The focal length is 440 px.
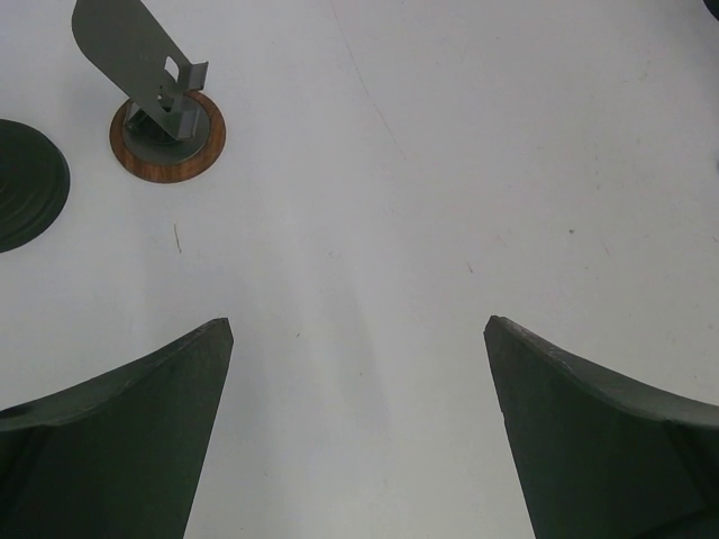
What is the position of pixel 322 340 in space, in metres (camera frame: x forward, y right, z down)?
(0.339, -0.031, 0.052)

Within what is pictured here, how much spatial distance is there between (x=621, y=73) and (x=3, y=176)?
1.892ft

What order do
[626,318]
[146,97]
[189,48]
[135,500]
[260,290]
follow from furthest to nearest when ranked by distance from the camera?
[189,48]
[626,318]
[260,290]
[146,97]
[135,500]

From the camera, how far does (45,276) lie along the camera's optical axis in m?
0.328

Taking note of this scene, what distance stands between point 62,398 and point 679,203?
49.9cm

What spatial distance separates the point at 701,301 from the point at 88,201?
1.744ft

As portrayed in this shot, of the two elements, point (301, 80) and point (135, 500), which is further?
point (301, 80)

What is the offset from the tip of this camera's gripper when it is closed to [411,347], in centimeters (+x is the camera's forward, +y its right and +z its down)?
(19.7, 4.0, 4.1)

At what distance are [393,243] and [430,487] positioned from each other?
19.0 centimetres

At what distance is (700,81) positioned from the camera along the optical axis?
46.7cm

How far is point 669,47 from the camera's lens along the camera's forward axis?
47.6 centimetres

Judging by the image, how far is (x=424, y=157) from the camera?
1.309 feet

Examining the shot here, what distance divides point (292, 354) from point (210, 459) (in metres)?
0.092

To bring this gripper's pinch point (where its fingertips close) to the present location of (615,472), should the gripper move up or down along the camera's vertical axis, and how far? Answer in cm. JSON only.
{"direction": "down", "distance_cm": 1.7}

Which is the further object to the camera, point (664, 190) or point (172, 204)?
point (664, 190)

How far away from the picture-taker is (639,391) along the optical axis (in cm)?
8.6

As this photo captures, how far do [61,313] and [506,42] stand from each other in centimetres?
47.8

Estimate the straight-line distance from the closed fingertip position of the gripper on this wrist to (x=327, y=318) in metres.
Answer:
0.198

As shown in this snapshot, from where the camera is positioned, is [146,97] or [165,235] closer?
[146,97]

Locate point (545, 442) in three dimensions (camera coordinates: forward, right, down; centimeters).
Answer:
(10.3, 4.3, 4.0)

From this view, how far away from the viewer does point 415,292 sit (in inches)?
14.17

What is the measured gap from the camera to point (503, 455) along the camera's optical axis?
0.330 metres

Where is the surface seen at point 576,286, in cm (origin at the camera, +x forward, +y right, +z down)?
(37.8, 18.5, 1.2)

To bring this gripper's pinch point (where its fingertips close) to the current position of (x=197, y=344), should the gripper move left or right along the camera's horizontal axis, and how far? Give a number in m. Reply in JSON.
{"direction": "left", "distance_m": 0.045}

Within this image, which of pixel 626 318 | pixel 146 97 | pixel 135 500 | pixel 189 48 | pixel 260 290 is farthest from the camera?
pixel 189 48

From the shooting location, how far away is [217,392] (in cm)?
13.9

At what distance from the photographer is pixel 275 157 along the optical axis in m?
0.381
